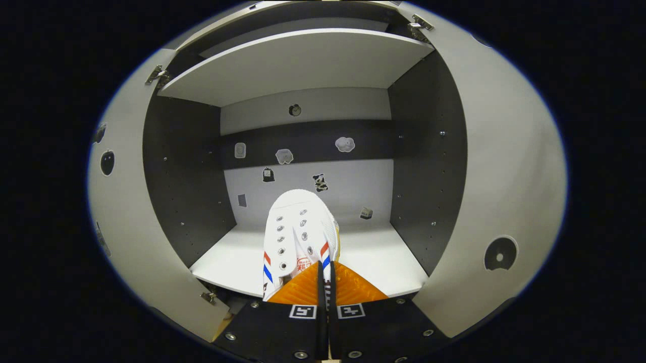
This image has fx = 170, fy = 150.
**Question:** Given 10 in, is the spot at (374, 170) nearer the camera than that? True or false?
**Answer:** False.

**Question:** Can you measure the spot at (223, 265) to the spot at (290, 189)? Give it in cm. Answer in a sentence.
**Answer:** In the real scene, the spot at (223, 265) and the spot at (290, 189) are separated by 30 cm, point to point.

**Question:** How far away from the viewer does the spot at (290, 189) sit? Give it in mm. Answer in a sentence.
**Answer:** The spot at (290, 189) sits 445 mm from the camera.

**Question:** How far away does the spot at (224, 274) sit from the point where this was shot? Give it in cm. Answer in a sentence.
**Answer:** The spot at (224, 274) has a depth from the camera of 25 cm.

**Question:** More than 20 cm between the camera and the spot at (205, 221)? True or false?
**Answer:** True.

